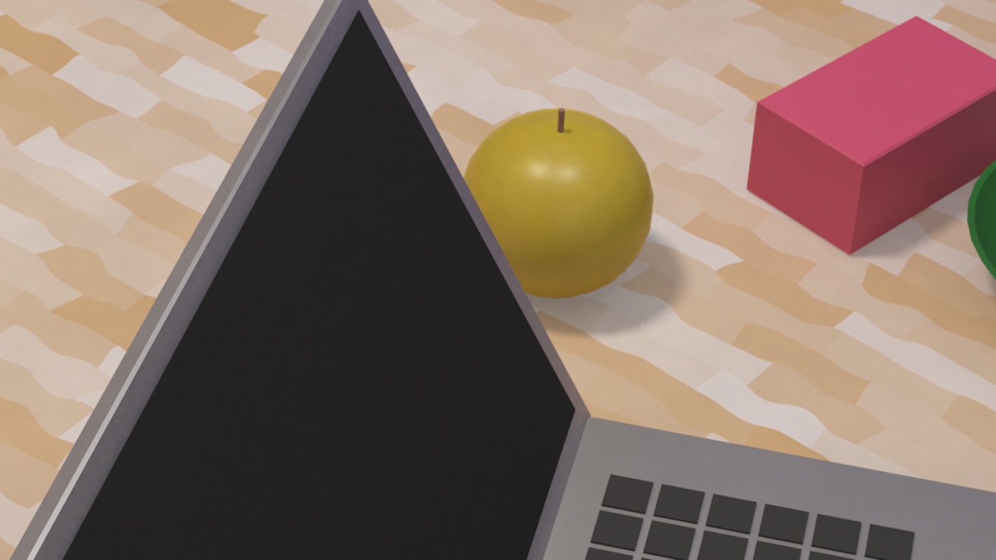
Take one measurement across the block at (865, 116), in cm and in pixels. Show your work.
Real size: about 7.4 cm
Opposite edges: (832, 61), (923, 209)
Size in the image = sqrt((923 - 832)^2 + (209 - 61)^2) = 174 px
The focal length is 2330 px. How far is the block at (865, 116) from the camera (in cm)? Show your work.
Depth = focal length * real size / size in the image = 2330 * 7.4 / 174 = 99.1 cm
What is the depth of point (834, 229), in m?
0.972
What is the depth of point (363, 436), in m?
0.724
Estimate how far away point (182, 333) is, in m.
0.648
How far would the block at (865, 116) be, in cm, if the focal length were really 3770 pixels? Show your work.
Depth = focal length * real size / size in the image = 3770 * 7.4 / 174 = 160.3 cm
